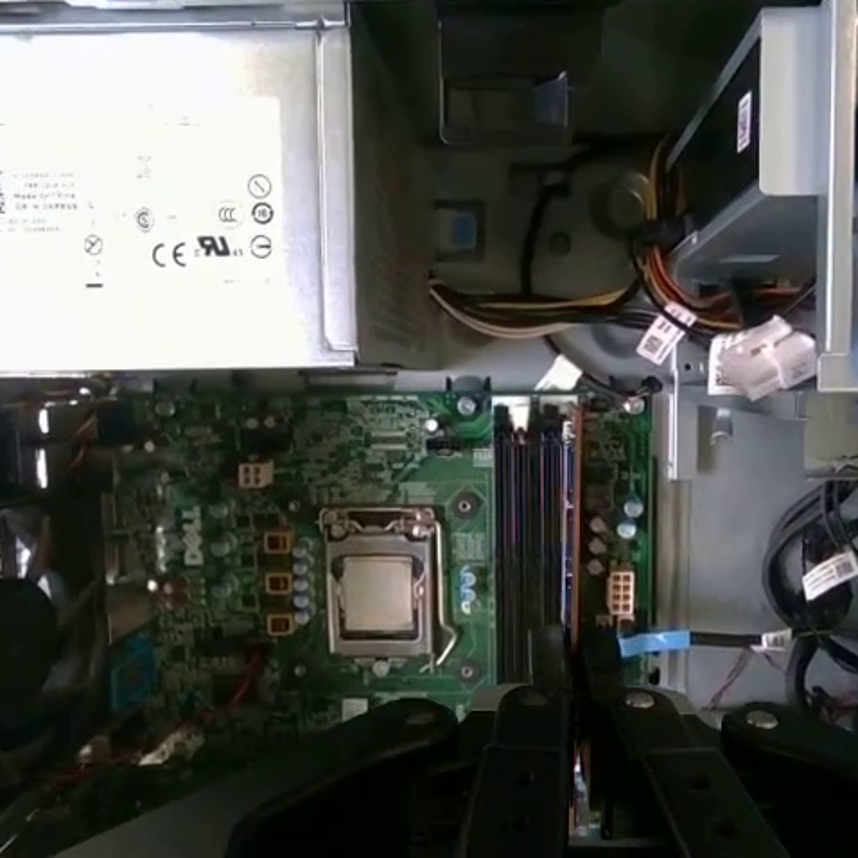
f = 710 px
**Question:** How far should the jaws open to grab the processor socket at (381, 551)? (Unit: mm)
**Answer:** 48 millimetres

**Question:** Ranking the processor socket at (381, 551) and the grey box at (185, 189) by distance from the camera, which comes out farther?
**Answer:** The processor socket

